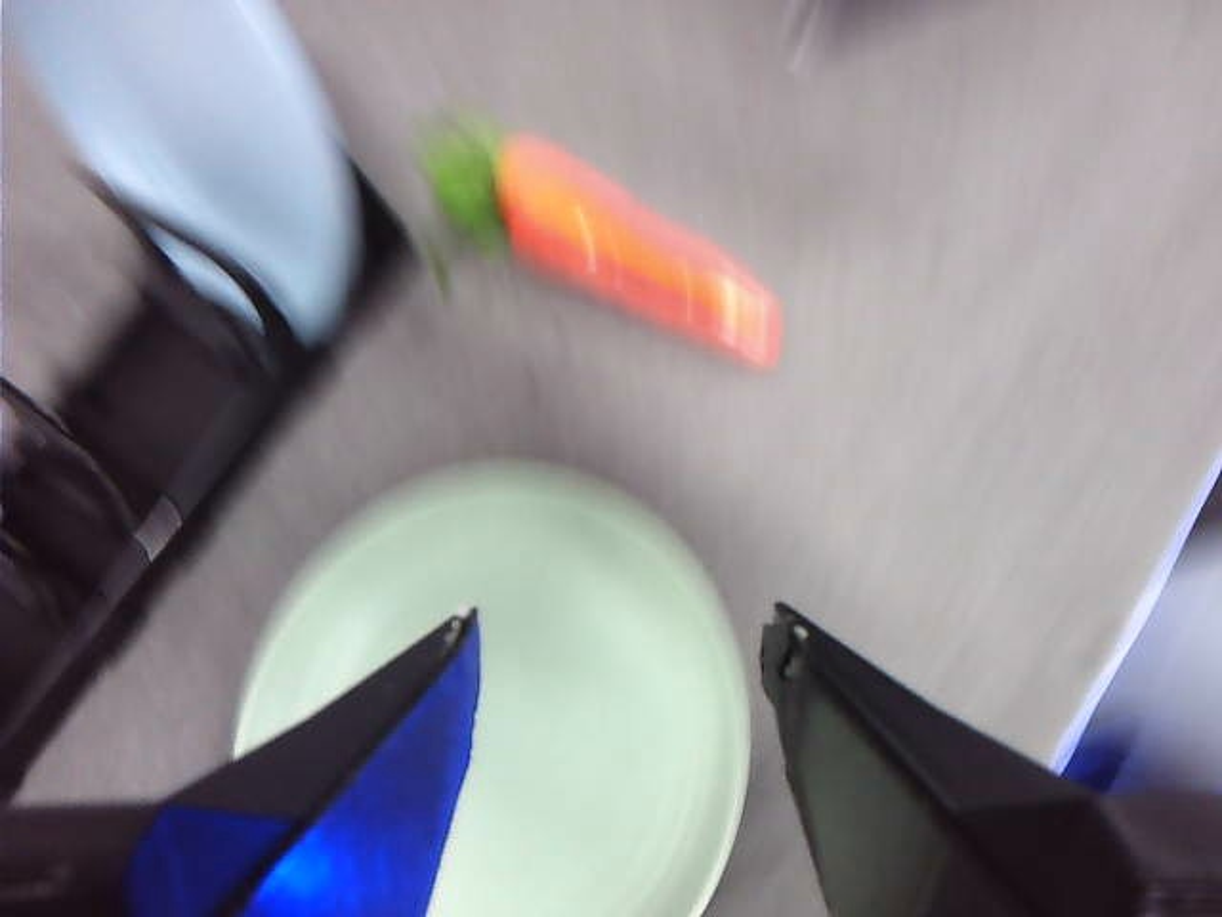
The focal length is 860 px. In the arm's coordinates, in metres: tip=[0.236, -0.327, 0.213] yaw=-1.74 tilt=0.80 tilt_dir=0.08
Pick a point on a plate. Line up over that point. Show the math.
Plate: pixel (556, 669)
Going straight down, the gripper lands at: (769, 754)
Error right in the image: about -0.080 m
Error up in the image: about 0.032 m
Image right, in the arm's axes = (cos(yaw), sin(yaw)) = (cos(-1.74), sin(-1.74)) = (-0.168, -0.986)
Image up, in the arm's axes = (-sin(yaw), cos(yaw)) = (0.986, -0.168)
Move = error right * image right + error up * image up = -0.080 * (-0.168, -0.986) + 0.032 * (0.986, -0.168) = (0.045, 0.074) m
New position = tip + move = (0.236, -0.327) + (0.045, 0.074) = (0.281, -0.253) m
Distance to move = sqrt(0.045^2 + 0.074^2) = 0.087 m
Lined up before moving (within 0.02 m)? 0.087 >= 0.02, so no
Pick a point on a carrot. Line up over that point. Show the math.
Carrot: pixel (640, 251)
Going straight down, the gripper lands at: (769, 754)
Error right in the image: about -0.040 m
Error up in the image: about 0.213 m
Image right, in the arm's axes = (cos(yaw), sin(yaw)) = (cos(-1.74), sin(-1.74)) = (-0.168, -0.986)
Image up, in the arm's axes = (-sin(yaw), cos(yaw)) = (0.986, -0.168)
Move = error right * image right + error up * image up = -0.040 * (-0.168, -0.986) + 0.213 * (0.986, -0.168) = (0.217, 0.004) m
New position = tip + move = (0.236, -0.327) + (0.217, 0.004) = (0.453, -0.323) m
Distance to move = sqrt(0.217^2 + 0.004^2) = 0.217 m
Lined up before moving (within 0.02 m)? 0.217 >= 0.02, so no
